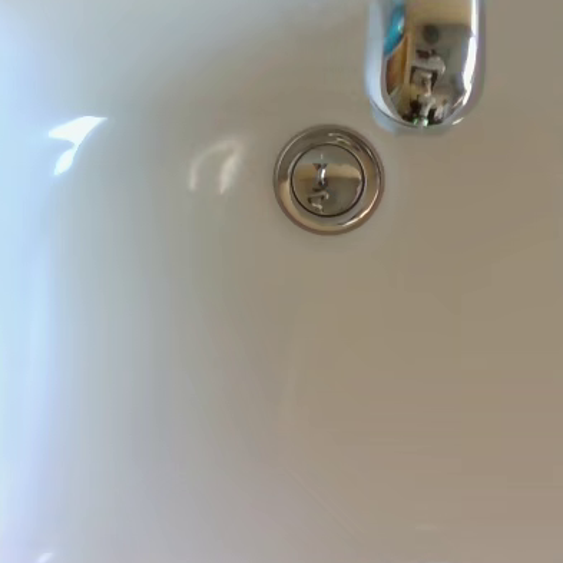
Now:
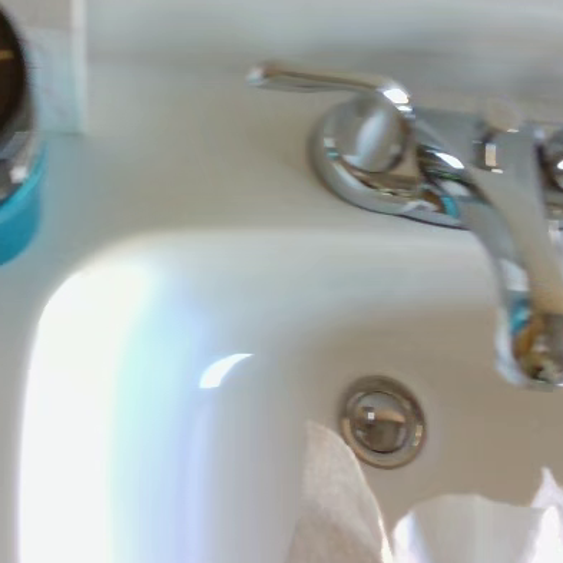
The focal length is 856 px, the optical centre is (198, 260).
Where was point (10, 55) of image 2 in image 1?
out of view
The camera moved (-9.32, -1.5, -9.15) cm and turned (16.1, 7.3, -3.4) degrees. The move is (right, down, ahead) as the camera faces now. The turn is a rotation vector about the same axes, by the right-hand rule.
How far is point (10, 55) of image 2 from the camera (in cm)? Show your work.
In image 1: out of view, so can't triangulate
Estimated depth ≈ 30.0 cm
